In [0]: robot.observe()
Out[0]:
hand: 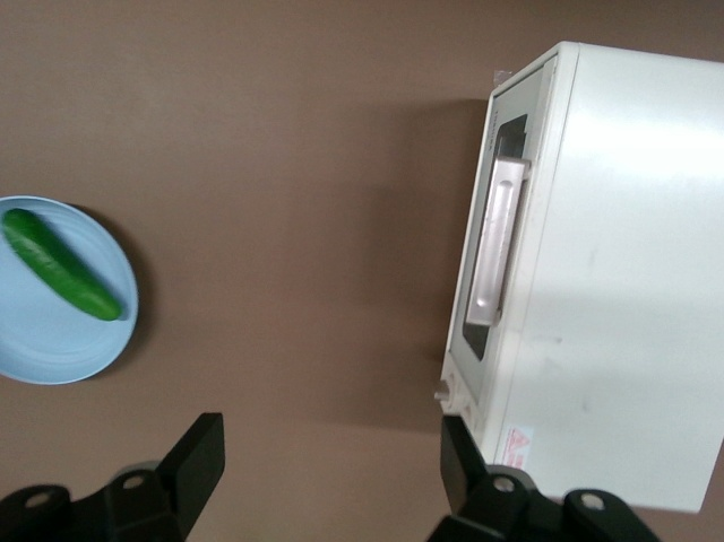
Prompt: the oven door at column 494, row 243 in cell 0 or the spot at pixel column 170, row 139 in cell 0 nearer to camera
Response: The oven door at column 494, row 243 in cell 0 is the nearer one.

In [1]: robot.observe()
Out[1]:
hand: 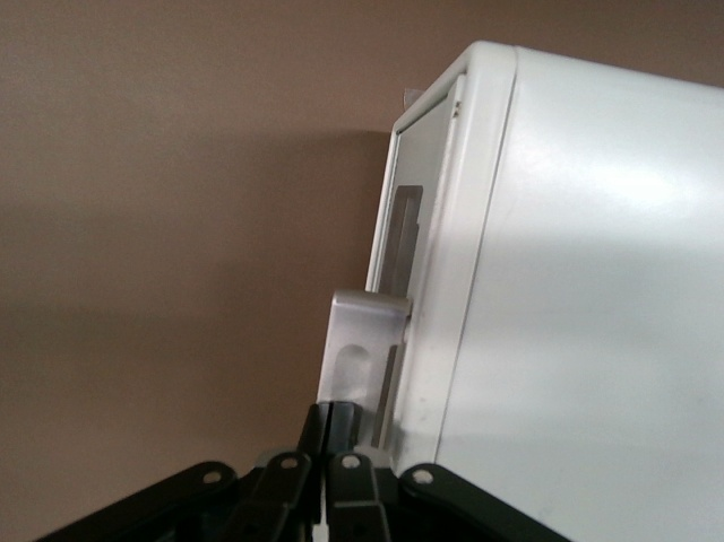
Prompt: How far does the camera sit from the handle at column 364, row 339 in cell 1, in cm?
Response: 14.8 centimetres or so.

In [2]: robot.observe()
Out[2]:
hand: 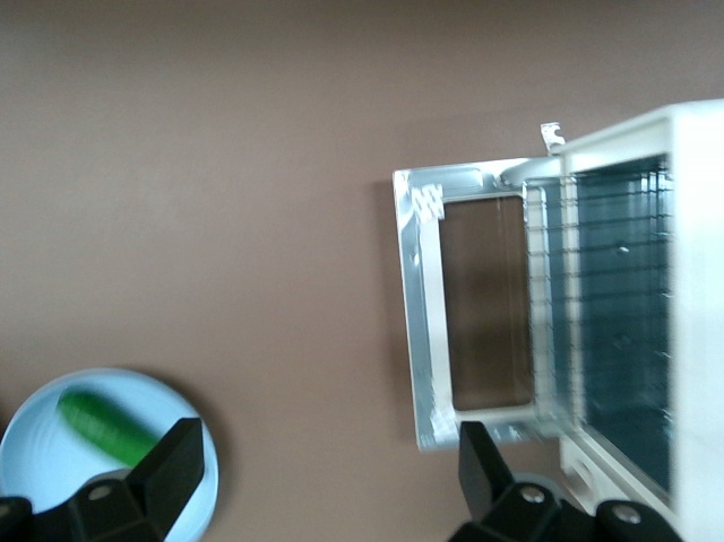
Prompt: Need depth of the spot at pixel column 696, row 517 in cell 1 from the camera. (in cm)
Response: Roughly 15.4 centimetres.

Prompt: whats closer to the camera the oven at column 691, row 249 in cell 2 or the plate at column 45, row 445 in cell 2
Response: It looks like the oven is nearer.

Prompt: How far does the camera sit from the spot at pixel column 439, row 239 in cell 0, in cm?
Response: Somewhere near 53.1 centimetres.

